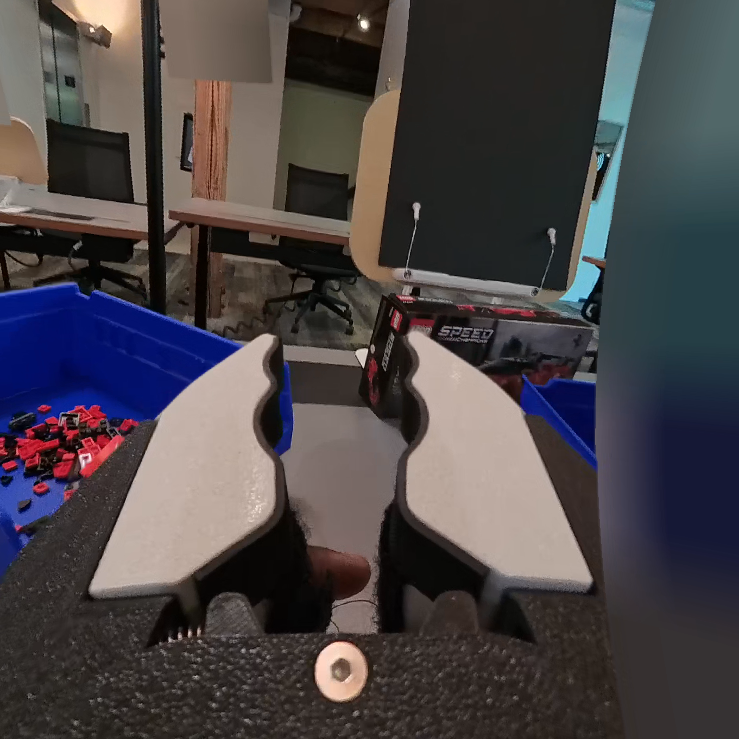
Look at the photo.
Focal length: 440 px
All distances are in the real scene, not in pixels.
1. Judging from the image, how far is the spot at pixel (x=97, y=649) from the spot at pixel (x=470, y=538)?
0.053 m
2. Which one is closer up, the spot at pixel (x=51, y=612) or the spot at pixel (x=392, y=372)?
the spot at pixel (x=51, y=612)
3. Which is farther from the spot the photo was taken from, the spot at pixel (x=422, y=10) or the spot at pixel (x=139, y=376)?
the spot at pixel (x=422, y=10)
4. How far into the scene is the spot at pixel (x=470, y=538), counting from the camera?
0.069 m
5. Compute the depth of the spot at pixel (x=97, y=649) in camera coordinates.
0.054 m
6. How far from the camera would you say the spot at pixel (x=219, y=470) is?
0.080 m
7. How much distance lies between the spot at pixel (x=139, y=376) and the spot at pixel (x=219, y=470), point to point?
0.404 m
